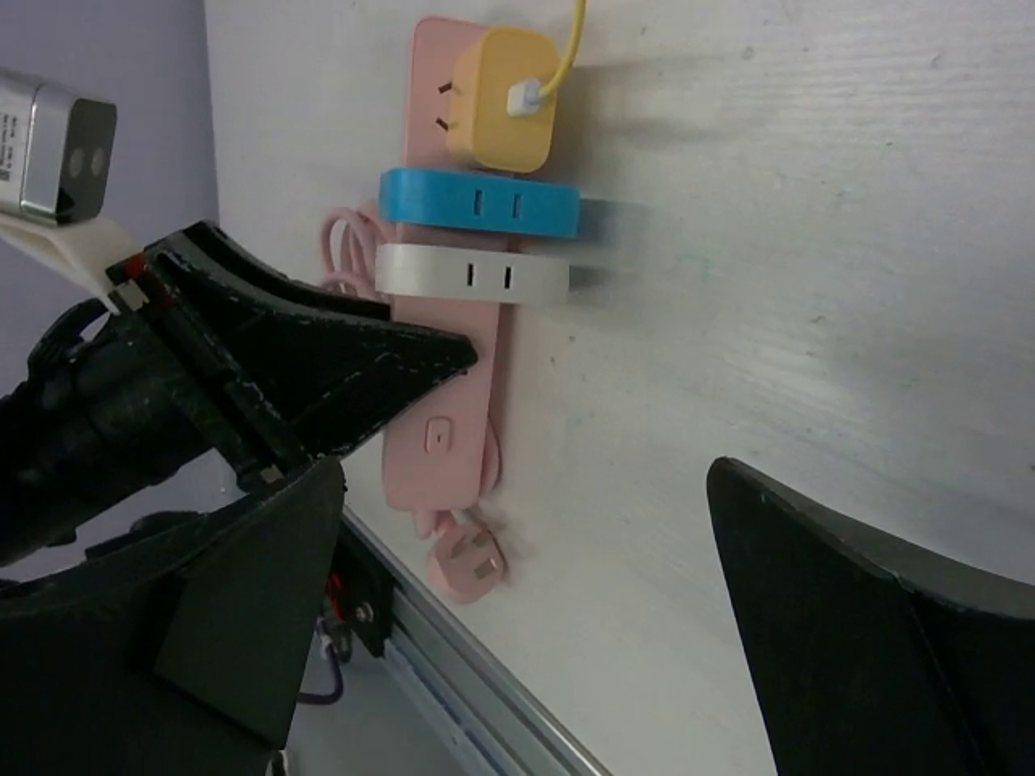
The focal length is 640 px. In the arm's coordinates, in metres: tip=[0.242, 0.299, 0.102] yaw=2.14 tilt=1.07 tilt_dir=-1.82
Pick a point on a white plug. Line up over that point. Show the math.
White plug: pixel (408, 270)
Where the gripper would land: (743, 423)
Offset right in the picture: about -0.074 m
Offset up in the picture: about 0.048 m
Picture right, in the arm's axes = (cos(yaw), sin(yaw)) = (cos(2.14), sin(2.14)) = (-0.539, 0.842)
Picture up, in the arm's axes = (-sin(yaw), cos(yaw)) = (-0.842, -0.539)
Move = offset right * picture right + offset up * picture up = -0.074 * (-0.539, 0.842) + 0.048 * (-0.842, -0.539) = (-0.001, -0.088) m
New position = tip + move = (0.242, 0.299) + (-0.001, -0.088) = (0.241, 0.211) m
Length of the move = sqrt((-0.001)^2 + (-0.088)^2) = 0.088 m
Lined up already (within 0.02 m)? 0.088 >= 0.02, so no
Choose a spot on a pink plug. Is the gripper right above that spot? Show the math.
Pink plug: pixel (464, 558)
Where the gripper would land: (743, 423)
Offset right in the picture: about -0.134 m
Offset up in the picture: about -0.087 m
Picture right, in the arm's axes = (cos(yaw), sin(yaw)) = (cos(2.14), sin(2.14)) = (-0.539, 0.842)
Picture up, in the arm's axes = (-sin(yaw), cos(yaw)) = (-0.842, -0.539)
Move = offset right * picture right + offset up * picture up = -0.134 * (-0.539, 0.842) + (-0.087) * (-0.842, -0.539) = (0.145, -0.066) m
New position = tip + move = (0.242, 0.299) + (0.145, -0.066) = (0.387, 0.233) m
Length of the move = sqrt(0.145^2 + (-0.066)^2) = 0.159 m
Lined up (within 0.02 m)? 0.159 >= 0.02, so no
